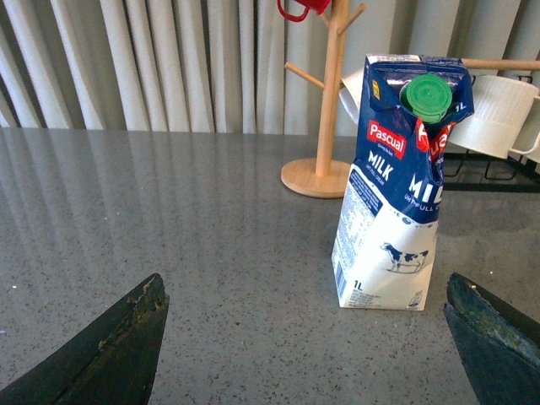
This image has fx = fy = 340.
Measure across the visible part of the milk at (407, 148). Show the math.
Real size ≈ 19.9 cm
Edge pixels: (380, 308), (424, 58)
Apparent size = √((424 − 380)² + (308 − 58)²) = 254 px
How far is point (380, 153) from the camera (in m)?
0.255
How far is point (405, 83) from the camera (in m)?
0.225
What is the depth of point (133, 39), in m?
0.638
